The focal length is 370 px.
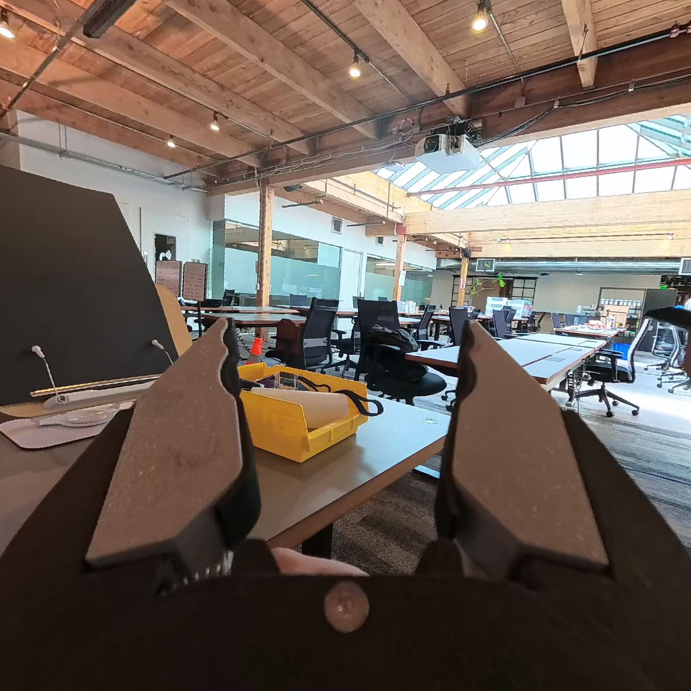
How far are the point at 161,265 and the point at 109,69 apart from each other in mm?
2975

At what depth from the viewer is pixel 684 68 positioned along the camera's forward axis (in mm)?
3153

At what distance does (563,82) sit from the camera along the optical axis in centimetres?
369.2

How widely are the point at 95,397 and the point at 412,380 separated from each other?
2094mm

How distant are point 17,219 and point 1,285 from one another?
144mm

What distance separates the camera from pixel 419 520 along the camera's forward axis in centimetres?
173.0

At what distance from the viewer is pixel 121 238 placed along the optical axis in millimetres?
778

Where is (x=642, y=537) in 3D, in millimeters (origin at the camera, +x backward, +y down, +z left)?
(-61, 33, -50)

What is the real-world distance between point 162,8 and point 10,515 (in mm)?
4535

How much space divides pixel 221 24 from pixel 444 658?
4338 millimetres

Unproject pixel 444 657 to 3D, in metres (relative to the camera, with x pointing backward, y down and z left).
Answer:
(-0.044, 0.039, -0.012)

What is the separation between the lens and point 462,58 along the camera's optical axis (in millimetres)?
3689

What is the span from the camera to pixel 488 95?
4.13m

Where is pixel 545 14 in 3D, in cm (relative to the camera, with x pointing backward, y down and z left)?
(-307.2, -273.7, -166.0)

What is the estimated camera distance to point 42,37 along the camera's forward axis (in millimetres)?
3926

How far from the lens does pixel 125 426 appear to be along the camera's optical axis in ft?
0.27

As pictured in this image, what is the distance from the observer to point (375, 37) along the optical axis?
11.432ft
